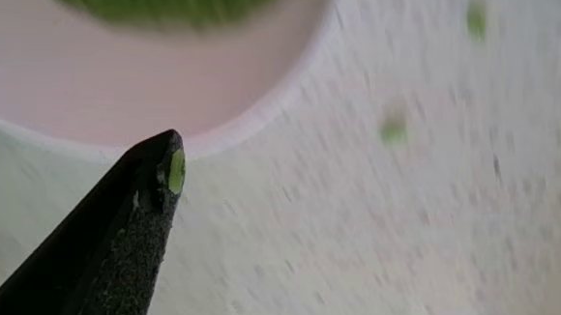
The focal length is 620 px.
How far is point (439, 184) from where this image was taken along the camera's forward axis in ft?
0.594

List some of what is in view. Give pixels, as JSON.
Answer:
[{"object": "bowl", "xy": [62, 84]}]

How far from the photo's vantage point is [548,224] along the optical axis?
176mm

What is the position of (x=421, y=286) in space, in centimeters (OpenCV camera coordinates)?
(4.7, 4.3, 20.3)

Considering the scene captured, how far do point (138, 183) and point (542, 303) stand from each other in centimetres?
14.7

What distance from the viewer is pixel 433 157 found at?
0.178m

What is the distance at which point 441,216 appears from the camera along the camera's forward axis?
18.6 cm

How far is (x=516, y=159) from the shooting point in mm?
170

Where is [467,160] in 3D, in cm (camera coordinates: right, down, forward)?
(5.4, 0.1, 17.5)

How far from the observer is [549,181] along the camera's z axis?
0.170 meters

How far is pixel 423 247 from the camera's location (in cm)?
19.5

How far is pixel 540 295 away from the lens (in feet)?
0.626
